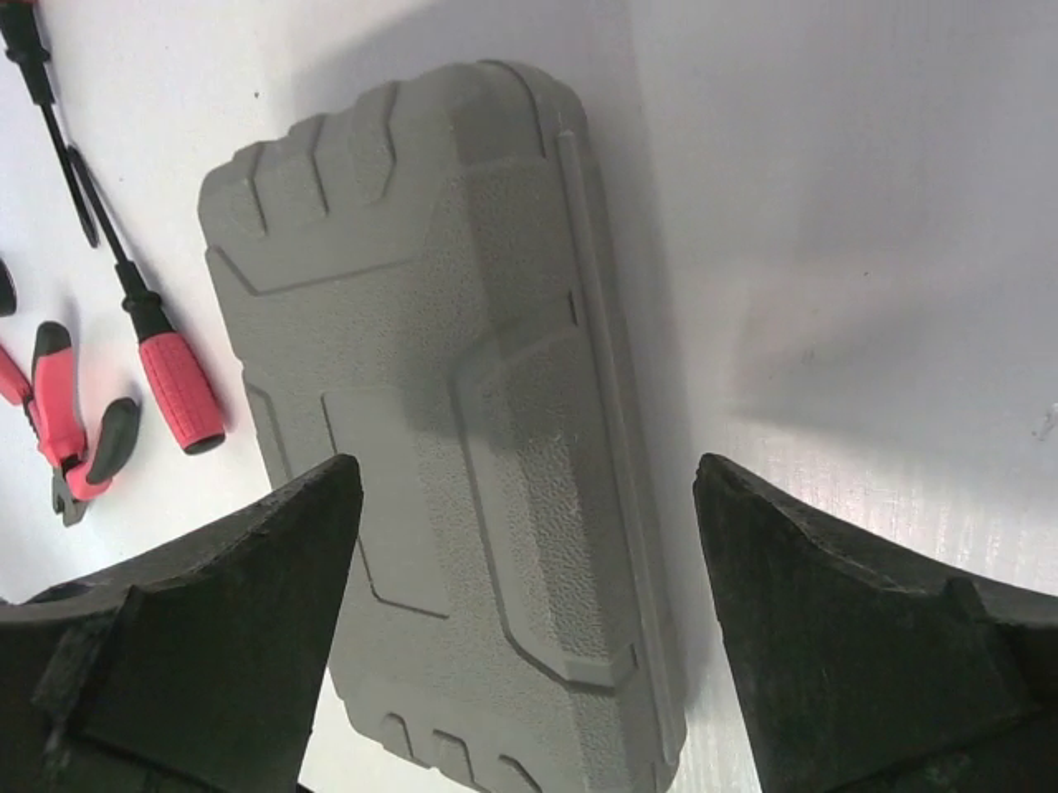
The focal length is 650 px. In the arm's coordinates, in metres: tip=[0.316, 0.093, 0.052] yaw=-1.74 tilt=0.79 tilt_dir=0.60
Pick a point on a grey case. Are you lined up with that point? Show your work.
Grey case: at (447, 413)
Going straight down, the gripper lands at: (526, 469)
Gap right in the image ≈ -0.022 m
Gap up in the image ≈ 0.009 m
Image right, in the arm's axes = (cos(yaw), sin(yaw)) = (cos(-1.74), sin(-1.74)) = (-0.168, -0.986)
Image up, in the arm's axes = (-sin(yaw), cos(yaw)) = (0.986, -0.168)
Move = gap right × image right + gap up × image up = -0.022 × (-0.168, -0.986) + 0.009 × (0.986, -0.168) = (0.013, 0.020) m
Goal = tip + move = (0.316, 0.093) + (0.013, 0.020) = (0.329, 0.113) m
Length of the move = √(0.013² + 0.020²) = 0.024 m
Lined up (within 0.02 m)? 0.024 ≥ 0.02, so no
